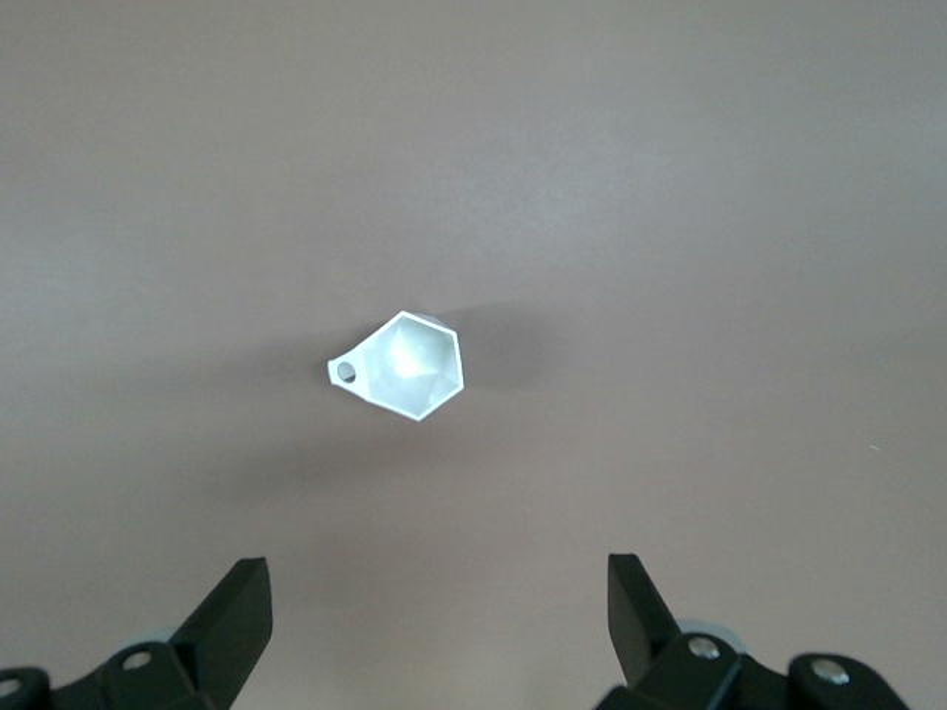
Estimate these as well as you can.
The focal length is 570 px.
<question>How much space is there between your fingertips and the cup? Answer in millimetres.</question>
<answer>370 mm</answer>
